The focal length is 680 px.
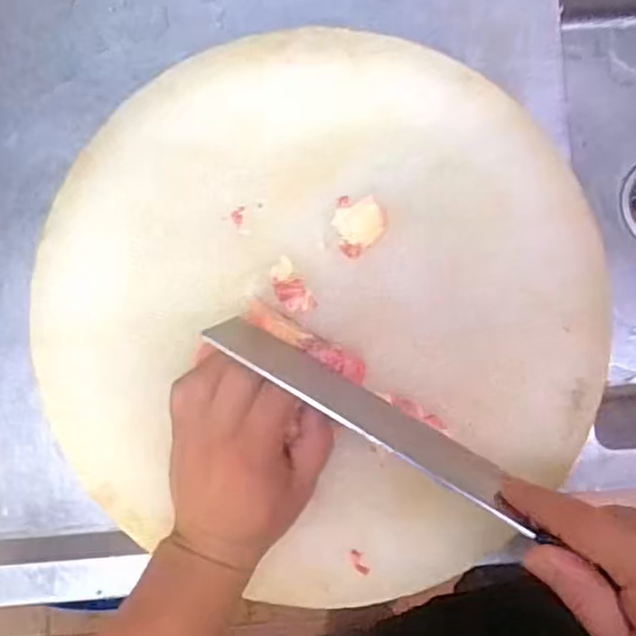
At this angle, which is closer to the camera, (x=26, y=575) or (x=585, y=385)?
(x=585, y=385)

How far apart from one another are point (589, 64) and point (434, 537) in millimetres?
628

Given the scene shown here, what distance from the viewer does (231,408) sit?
392mm

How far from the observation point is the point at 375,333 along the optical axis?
470mm

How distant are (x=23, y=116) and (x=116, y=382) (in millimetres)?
222

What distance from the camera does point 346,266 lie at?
0.471 meters

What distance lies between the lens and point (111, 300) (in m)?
0.473

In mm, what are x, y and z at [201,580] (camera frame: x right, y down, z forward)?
(-69, 154, 398)

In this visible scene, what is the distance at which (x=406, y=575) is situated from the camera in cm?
45.0

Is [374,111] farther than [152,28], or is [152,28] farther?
[152,28]

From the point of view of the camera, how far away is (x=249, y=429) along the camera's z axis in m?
0.393

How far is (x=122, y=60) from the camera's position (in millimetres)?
519

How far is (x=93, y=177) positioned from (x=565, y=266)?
327 mm

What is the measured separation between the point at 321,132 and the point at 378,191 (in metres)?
0.057

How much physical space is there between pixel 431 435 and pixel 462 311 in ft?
0.300

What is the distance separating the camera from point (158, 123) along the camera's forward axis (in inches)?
18.32

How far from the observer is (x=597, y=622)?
0.315m

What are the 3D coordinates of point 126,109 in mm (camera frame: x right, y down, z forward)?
(-132, -144, 468)

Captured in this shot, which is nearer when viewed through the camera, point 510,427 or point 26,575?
point 510,427

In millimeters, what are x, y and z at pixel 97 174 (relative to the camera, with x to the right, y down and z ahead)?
(-152, -98, 466)

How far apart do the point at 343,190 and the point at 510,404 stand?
0.186 metres
